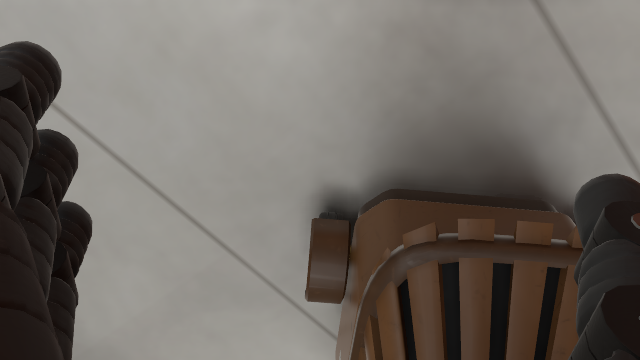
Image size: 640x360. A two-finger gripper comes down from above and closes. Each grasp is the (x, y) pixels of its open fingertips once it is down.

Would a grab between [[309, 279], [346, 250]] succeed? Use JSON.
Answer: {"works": false, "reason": "too_narrow"}

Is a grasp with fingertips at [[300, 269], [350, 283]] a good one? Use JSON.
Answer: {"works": true}

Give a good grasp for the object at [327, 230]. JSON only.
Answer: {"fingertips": [[300, 262], [354, 267]]}

